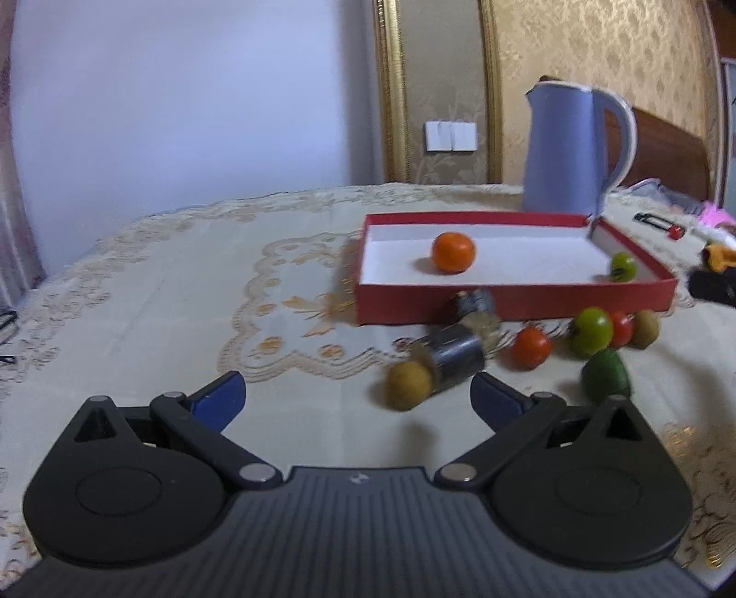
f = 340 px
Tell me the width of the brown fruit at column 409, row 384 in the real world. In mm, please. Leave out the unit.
28

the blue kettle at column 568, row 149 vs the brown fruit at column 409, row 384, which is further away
blue kettle

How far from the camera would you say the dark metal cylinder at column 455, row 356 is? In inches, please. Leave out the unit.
7.3

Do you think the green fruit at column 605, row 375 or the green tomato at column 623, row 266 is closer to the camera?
green fruit

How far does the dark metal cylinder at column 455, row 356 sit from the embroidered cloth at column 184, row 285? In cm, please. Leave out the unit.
30.1

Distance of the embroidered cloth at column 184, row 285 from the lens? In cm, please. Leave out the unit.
34.7

